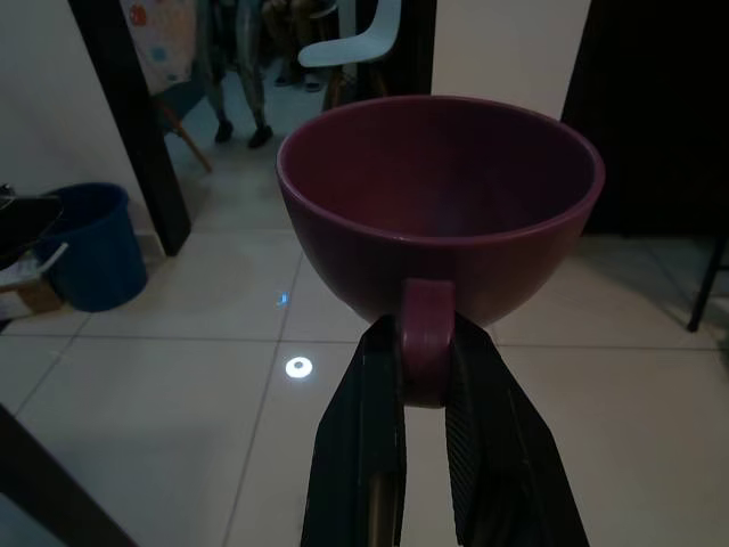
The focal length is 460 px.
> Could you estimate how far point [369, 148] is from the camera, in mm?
169 mm.
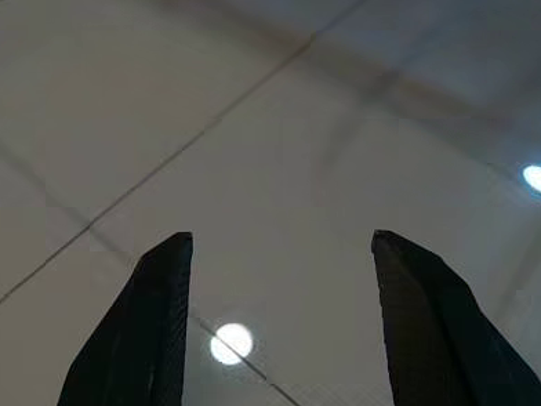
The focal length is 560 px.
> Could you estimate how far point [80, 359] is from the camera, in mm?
76 mm.
